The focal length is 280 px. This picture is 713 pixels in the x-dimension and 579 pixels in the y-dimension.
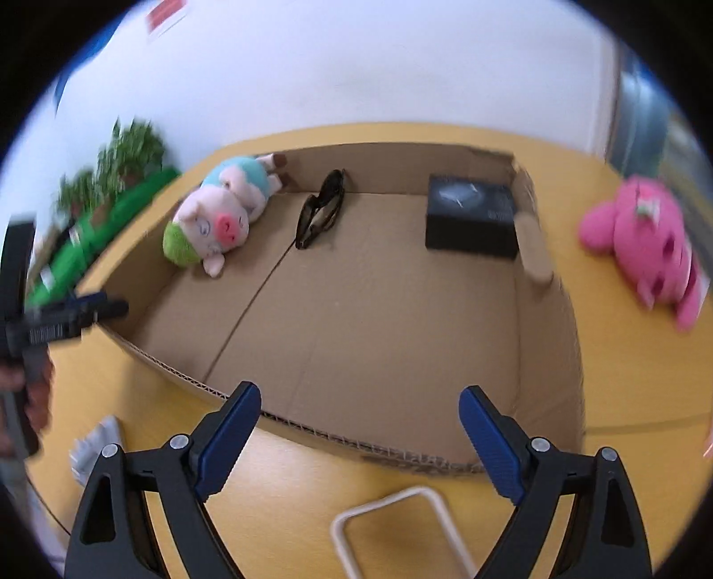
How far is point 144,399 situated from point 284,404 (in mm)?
182

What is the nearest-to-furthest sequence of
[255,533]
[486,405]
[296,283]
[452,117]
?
[486,405], [255,533], [296,283], [452,117]

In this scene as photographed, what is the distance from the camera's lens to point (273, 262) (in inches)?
12.24

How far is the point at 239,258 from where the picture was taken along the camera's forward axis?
0.326 meters

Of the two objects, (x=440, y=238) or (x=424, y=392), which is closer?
(x=424, y=392)

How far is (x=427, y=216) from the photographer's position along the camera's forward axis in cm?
25.0

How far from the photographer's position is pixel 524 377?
178 mm

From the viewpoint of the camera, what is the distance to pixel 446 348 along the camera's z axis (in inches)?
8.40

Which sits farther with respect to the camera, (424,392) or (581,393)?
(424,392)

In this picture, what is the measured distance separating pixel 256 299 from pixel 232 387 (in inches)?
3.95

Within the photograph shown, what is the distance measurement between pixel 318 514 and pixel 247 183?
36.1cm

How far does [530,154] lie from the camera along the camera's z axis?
46.5cm

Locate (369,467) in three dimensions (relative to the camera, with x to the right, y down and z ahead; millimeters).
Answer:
(8, 113, 170)

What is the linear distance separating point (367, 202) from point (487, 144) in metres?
0.397

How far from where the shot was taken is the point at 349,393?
0.203m

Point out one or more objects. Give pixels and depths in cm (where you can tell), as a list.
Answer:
- black charger box (473, 216): 23.8 cm
- pink plush bear (642, 241)
- white phone case (401, 526): 14.0 cm
- open cardboard box (548, 339): 14.8 cm
- green stand (128, 213)

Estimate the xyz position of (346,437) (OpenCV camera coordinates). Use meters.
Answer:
(-0.008, 0.093, 0.182)

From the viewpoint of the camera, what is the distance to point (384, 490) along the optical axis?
158 mm
